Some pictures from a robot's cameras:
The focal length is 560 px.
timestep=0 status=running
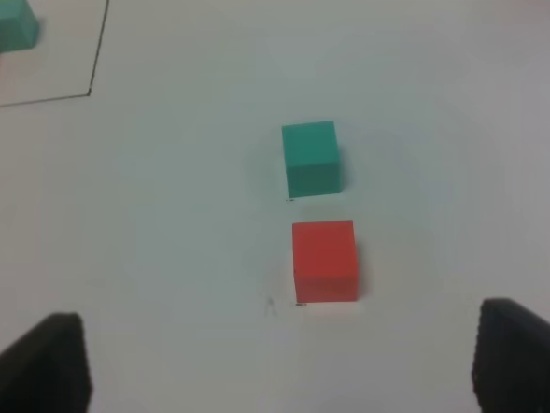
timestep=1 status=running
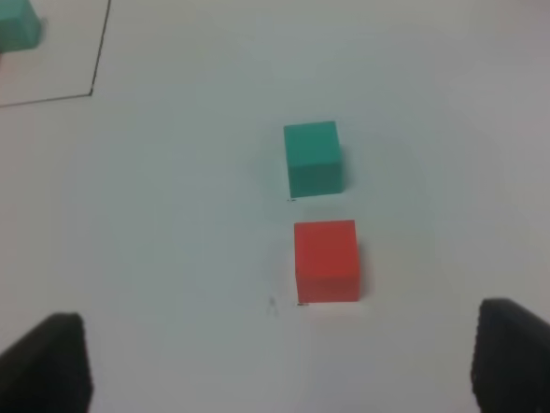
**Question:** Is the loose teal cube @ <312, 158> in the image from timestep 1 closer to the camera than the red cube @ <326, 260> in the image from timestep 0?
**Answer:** no

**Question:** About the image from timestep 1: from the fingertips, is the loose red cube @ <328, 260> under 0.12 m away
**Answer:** no

